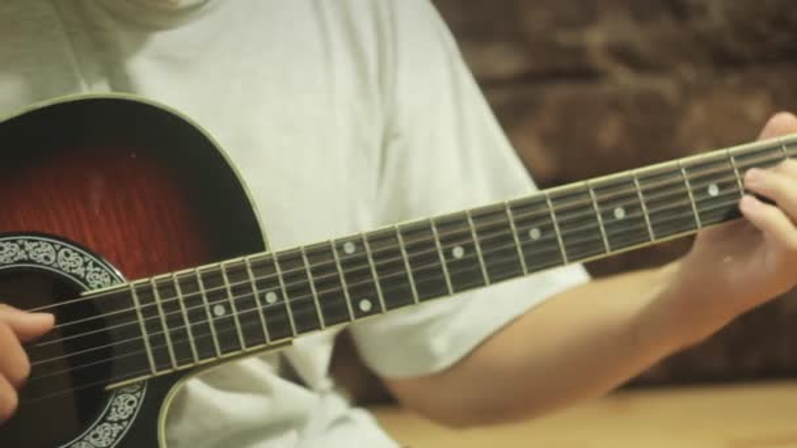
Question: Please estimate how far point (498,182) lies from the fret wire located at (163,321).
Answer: Approximately 0.280 m.

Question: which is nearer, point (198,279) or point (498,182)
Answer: Point (198,279).

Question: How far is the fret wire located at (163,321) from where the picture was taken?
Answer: Approximately 0.738 m.

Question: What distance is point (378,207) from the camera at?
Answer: Approximately 0.902 m.

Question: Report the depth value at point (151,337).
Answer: Approximately 0.737 m.

